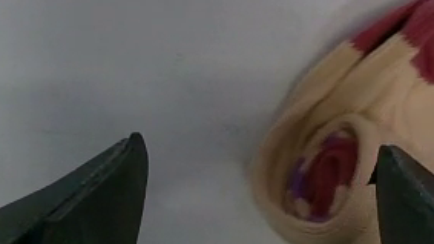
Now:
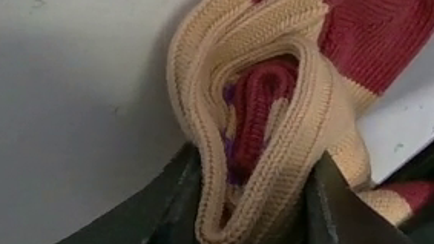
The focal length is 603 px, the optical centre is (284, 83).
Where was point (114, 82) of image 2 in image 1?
[236, 113]
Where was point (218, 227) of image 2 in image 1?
moved
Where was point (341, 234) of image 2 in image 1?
on the gripper
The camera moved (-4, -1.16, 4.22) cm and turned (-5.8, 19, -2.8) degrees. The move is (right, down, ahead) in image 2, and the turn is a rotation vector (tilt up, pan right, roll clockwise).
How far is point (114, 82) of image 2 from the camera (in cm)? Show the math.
Same point in image 1: (236, 113)
Lens distortion: small
With the camera's turn undone = (236, 113) rotated by (5.8, -19, 2.8) degrees = (21, 43)
Shift in x = 21 - 114 = -93 px
Pixels from centre = 21 - 284 = -263 px
Depth = (focal length * move right - pixels from centre * move ahead) / shift = (603 * (-4) - (-263) * 4.22) / (-93) = (-2412 - (-1109.86)) / (-93) = -1302.14 / (-93) = 14.0 cm
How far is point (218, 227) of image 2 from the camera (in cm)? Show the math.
Same point in image 1: it moved, so can't triangulate
Depth by eye ≈ 12.7 cm
